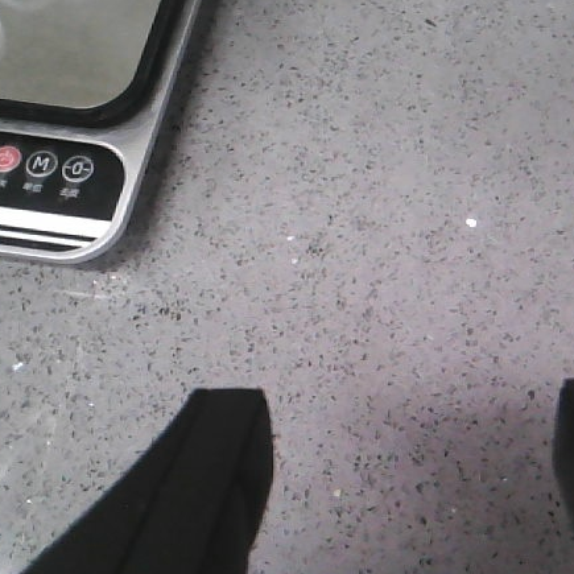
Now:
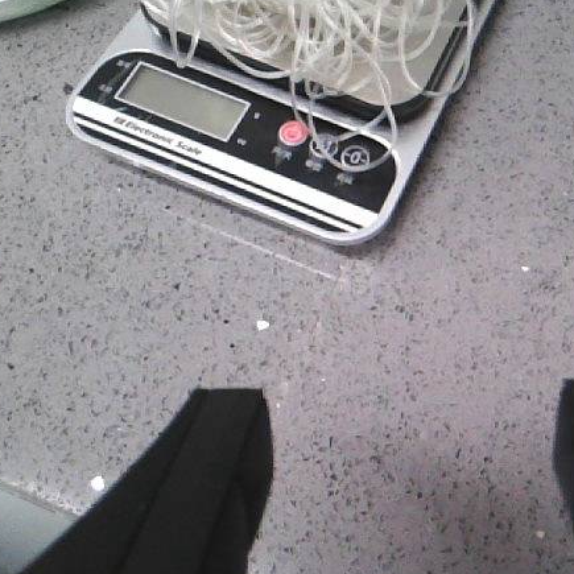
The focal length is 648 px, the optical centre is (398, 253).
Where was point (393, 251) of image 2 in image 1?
[149, 254]
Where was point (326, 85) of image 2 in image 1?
[28, 100]
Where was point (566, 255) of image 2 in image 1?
[330, 214]
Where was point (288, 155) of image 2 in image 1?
[3, 183]
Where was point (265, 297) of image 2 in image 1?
[17, 336]
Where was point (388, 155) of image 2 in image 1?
[113, 156]
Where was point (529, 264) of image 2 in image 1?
[294, 232]
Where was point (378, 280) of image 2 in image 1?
[136, 288]
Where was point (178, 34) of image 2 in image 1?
out of view
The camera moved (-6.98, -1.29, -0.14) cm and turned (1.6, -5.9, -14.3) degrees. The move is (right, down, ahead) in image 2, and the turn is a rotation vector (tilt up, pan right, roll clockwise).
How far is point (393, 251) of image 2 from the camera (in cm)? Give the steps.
Same point in image 1: (149, 254)
Lens distortion: small
Without the rotation = (149, 254) rotated by (-1.6, 5.9, 14.3) degrees = (227, 220)
Shift in x = 227 - 393 = -166 px
Pixels from centre = 227 - 398 = -171 px
Depth = (focal length · move right - pixels from centre · move ahead) / shift = (648 · (-6.98) - (-171) · (-0.14)) / (-166) = (-4523.04 - 23.94) / (-166) = -4546.98 / (-166) = 27.4 cm
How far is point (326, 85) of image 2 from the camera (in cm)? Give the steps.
Same point in image 1: (28, 100)
Lens distortion: small
Without the rotation = (28, 100) rotated by (-1.6, 5.9, 14.3) degrees = (157, 52)
Shift in x = 157 - 326 = -169 px
Pixels from centre = 157 - 398 = -241 px
Depth = (focal length · move right - pixels from centre · move ahead) / shift = (648 · (-6.98) - (-241) · (-0.14)) / (-169) = (-4523.04 - 33.74) / (-169) = -4556.78 / (-169) = 27.0 cm
